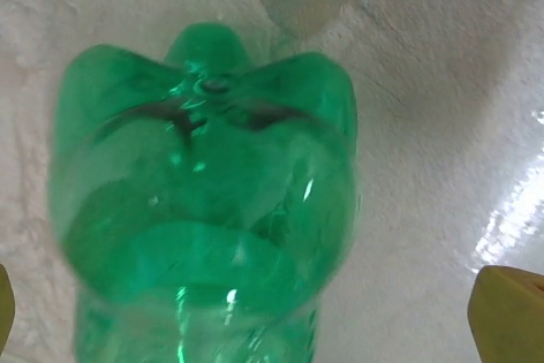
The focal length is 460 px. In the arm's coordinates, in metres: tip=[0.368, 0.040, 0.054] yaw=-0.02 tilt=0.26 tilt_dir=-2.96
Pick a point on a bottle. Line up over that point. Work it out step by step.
Bottle: pixel (235, 157)
Spot straight below the gripper: (278, 173)
Error right in the image ≈ -0.003 m
Error up in the image ≈ 0.024 m
Image right, in the arm's axes = (cos(yaw), sin(yaw)) = (cos(-0.02), sin(-0.02)) = (1.000, -0.020)
Image up, in the arm's axes = (-sin(yaw), cos(yaw)) = (0.020, 1.000)
Move = error right · image right + error up · image up = -0.003 · (1.000, -0.020) + 0.024 · (0.020, 1.000) = (-0.003, 0.024) m
New position = tip + move = (0.368, 0.040) + (-0.003, 0.024) = (0.365, 0.064) m
Distance to move = √((-0.003)² + 0.024²) = 0.024 m
Lined up before moving (within 0.02 m)? 0.024 ≥ 0.02, so no
